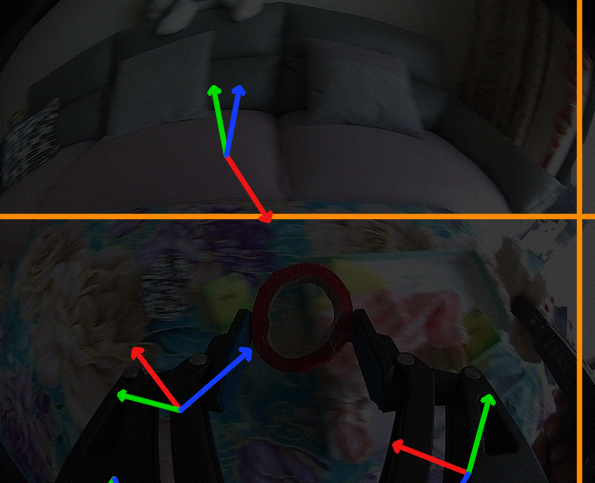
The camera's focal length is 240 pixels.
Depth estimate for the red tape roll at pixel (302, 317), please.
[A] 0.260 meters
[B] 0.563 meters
A
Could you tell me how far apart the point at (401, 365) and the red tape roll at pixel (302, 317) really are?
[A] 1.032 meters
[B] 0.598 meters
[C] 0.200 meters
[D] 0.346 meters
C
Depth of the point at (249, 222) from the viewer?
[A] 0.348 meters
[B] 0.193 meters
A
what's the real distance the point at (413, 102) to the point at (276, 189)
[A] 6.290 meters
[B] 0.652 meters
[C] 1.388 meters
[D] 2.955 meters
B
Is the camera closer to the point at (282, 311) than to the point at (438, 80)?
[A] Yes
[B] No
A
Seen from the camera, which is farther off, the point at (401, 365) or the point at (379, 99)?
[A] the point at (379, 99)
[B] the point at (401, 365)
A
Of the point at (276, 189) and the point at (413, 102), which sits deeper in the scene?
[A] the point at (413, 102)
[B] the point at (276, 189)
A
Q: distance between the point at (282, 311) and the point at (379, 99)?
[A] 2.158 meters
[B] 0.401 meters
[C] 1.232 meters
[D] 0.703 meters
D
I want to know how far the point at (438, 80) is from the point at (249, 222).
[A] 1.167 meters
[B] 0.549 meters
A
